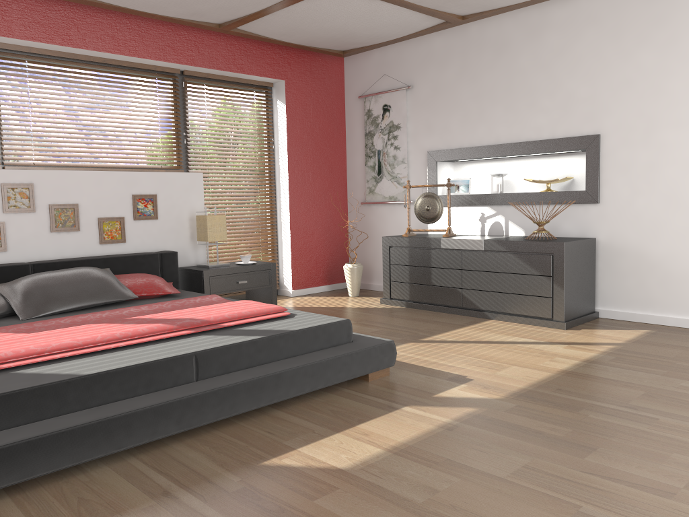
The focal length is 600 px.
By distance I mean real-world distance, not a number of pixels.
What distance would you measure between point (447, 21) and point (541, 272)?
2237 mm

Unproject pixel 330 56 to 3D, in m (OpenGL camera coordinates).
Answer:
(-0.15, 2.07, -6.12)

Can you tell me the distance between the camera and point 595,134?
4420 millimetres

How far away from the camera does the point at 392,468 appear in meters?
2.05

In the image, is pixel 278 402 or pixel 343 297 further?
pixel 343 297

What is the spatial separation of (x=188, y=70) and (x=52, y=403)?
378 centimetres

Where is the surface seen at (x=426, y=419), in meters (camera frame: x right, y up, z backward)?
(0.35, -0.68, -2.51)

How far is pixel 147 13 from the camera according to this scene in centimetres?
447

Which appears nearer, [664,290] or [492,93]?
[664,290]

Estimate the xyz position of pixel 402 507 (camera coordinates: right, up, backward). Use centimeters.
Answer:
(17, -75, -179)

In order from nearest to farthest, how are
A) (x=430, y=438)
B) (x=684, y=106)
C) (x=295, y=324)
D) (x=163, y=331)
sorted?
1. (x=430, y=438)
2. (x=163, y=331)
3. (x=295, y=324)
4. (x=684, y=106)

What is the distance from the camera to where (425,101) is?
5539 mm

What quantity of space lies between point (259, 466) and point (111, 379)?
2.16 feet

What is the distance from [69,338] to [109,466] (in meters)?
0.70

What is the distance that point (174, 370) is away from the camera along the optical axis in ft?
7.98

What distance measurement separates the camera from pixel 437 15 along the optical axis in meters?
4.68

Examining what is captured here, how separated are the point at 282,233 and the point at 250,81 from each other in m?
1.48

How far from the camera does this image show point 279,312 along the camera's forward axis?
3.23 meters

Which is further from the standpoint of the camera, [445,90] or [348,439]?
[445,90]

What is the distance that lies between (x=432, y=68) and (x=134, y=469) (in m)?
4.45

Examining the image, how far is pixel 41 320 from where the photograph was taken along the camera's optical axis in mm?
3096

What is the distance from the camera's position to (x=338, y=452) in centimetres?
220

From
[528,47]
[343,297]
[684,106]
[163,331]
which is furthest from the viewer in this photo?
[343,297]
